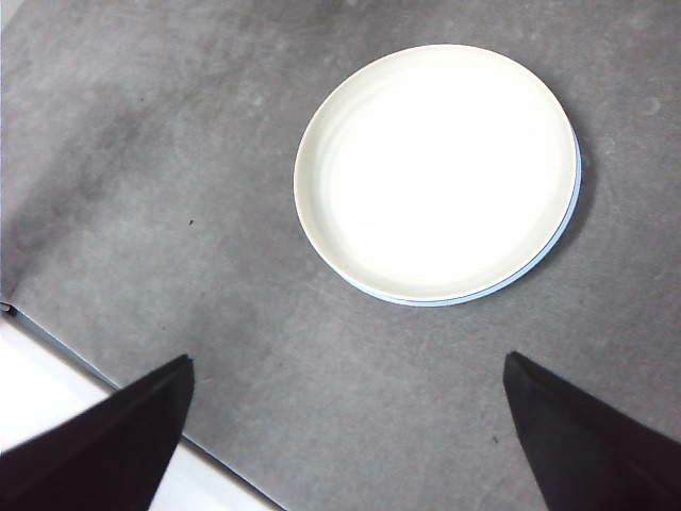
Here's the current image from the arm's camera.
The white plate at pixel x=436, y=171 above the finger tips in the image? Yes
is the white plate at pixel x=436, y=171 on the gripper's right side Yes
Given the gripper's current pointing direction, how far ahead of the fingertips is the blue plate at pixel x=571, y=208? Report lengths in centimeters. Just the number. 20.2
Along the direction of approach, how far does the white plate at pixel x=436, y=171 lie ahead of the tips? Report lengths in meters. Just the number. 0.271
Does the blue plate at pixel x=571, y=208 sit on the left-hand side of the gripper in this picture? No
